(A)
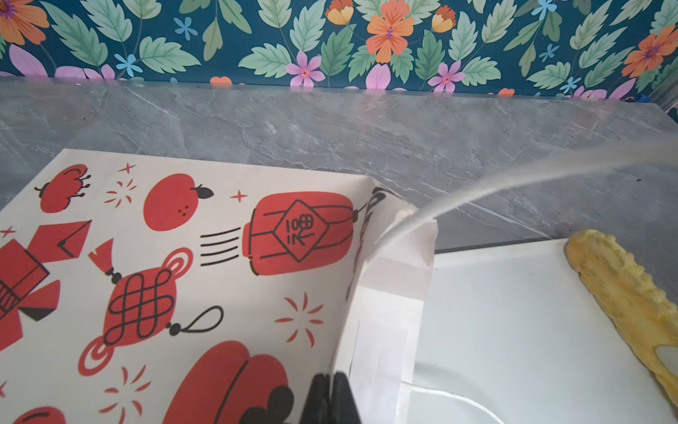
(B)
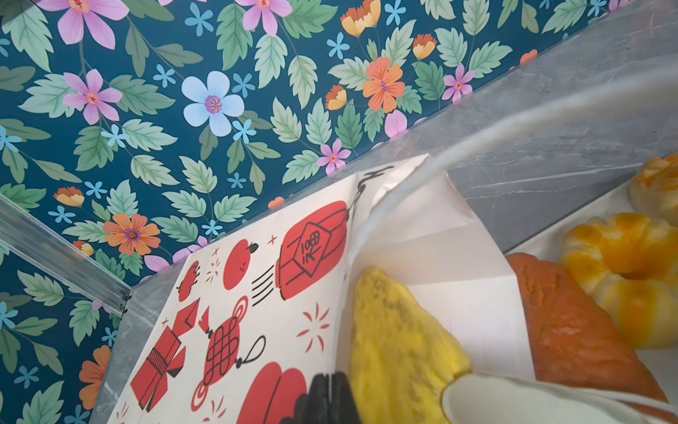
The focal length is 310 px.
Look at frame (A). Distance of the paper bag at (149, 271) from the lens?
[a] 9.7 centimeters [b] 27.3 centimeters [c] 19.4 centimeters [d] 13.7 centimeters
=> c
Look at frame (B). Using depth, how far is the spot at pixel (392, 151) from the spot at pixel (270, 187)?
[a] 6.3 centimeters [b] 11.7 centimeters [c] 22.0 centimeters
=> c
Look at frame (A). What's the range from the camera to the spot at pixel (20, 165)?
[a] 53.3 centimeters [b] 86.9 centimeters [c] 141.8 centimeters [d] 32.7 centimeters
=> d
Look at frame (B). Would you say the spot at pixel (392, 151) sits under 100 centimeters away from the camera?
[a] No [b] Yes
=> b
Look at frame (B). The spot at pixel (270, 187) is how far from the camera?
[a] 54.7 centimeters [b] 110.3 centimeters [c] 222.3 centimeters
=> a
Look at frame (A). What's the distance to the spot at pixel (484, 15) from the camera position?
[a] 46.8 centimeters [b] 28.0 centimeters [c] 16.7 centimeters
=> a
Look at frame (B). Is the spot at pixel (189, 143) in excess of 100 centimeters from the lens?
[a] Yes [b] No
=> b
